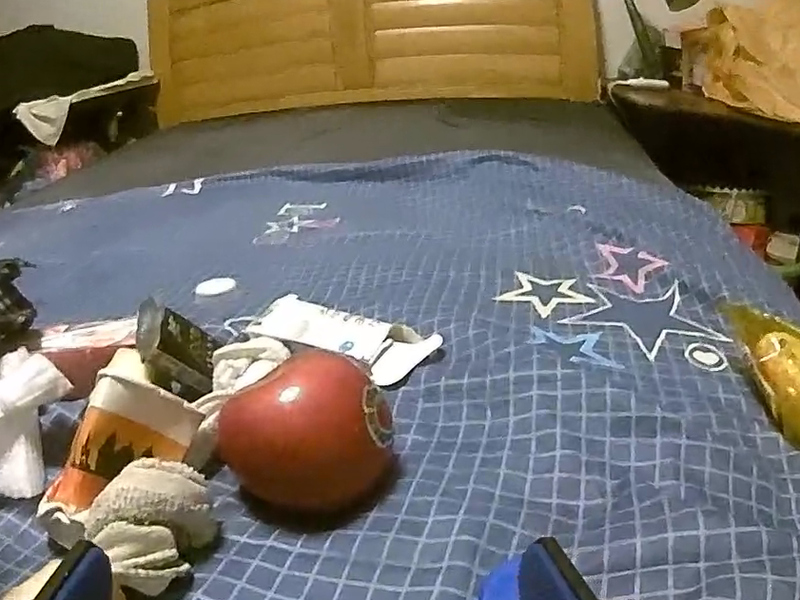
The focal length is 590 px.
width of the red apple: 7.1 centimetres
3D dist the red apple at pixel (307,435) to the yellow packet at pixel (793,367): 26.8 centimetres
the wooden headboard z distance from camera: 149.8 centimetres
